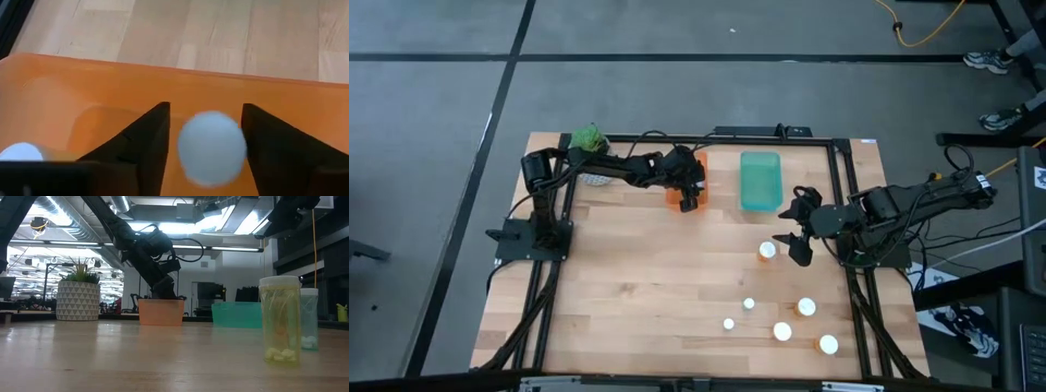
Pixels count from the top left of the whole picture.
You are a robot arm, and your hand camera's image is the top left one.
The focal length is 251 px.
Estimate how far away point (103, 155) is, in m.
0.06
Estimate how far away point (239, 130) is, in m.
0.09
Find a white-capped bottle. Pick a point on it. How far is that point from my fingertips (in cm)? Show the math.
Where the fingertips would meet: pixel (207, 115), depth ≈ 11.0 cm
White-capped bottle: pixel (211, 147), depth ≈ 9.1 cm
Ahead = object depth - fingertip depth = 9.1 - 11.0 = -1.9 cm
Right of the fingertips ≈ 0.0 cm
Down from the fingertips ≈ 0.9 cm
Straight-line distance = √(ahead² + right² + down²) = √((-1.9)² + 0.0² + 0.9²) = 2.1 cm
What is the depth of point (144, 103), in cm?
15.4
